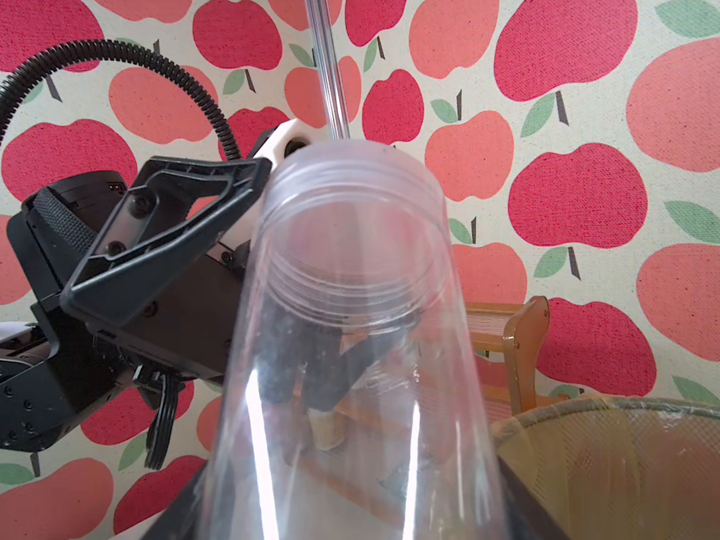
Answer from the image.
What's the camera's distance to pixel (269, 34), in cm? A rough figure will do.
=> 83
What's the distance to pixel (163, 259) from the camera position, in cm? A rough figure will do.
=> 12
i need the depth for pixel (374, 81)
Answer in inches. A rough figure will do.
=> 33
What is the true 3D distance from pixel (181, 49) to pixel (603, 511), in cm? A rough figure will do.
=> 90
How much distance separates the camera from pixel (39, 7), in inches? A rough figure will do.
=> 24
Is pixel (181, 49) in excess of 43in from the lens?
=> no
